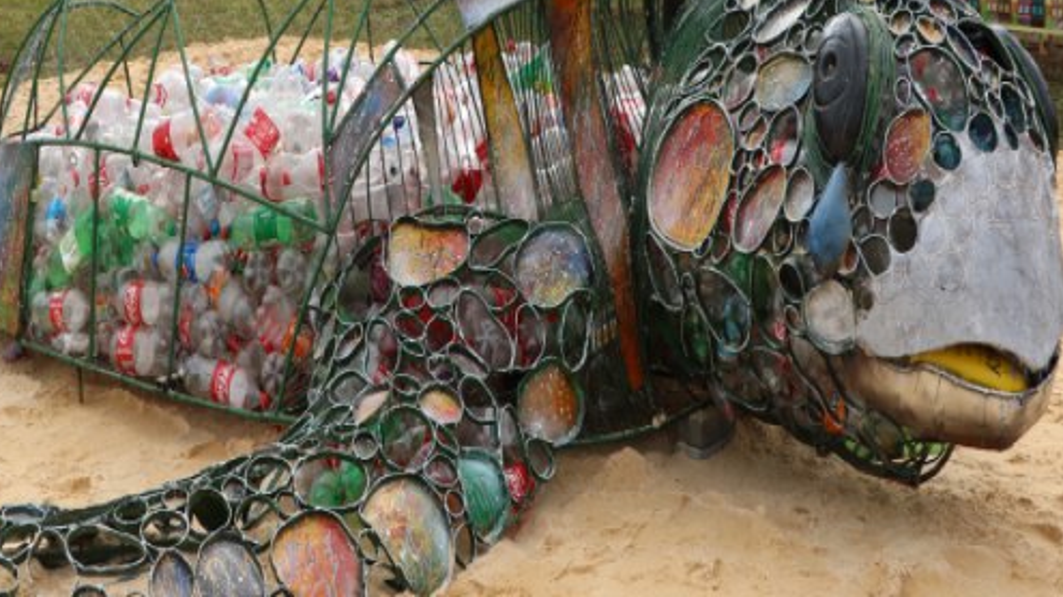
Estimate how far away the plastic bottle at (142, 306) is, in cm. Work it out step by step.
Edges: (120, 303), (171, 303)
Real size ≈ 15.6 cm
Size in pixels = 171 - 120 = 51 px
Focal length ≈ 1800 px
Distance = focal length · real size / size in pixels = 1800 · 15.6 / 51 = 550.6 cm
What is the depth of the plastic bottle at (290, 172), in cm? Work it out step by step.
Edges: (264, 173), (323, 173)
Real size ≈ 17.2 cm
Size in pixels = 323 - 264 = 59 px
Distance = focal length · real size / size in pixels = 1800 · 17.2 / 59 = 524.7 cm
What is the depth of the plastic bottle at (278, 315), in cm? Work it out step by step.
Edges: (279, 289), (269, 349)
Real size ≈ 17.6 cm
Size in pixels = √((279 - 269)² + (349 - 289)²) = 61 px
Distance = focal length · real size / size in pixels = 1800 · 17.6 / 61 = 519.3 cm
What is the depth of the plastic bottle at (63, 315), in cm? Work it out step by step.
Edges: (31, 312), (90, 312)
Real size ≈ 18.9 cm
Size in pixels = 90 - 31 = 59 px
Distance = focal length · real size / size in pixels = 1800 · 18.9 / 59 = 576.6 cm
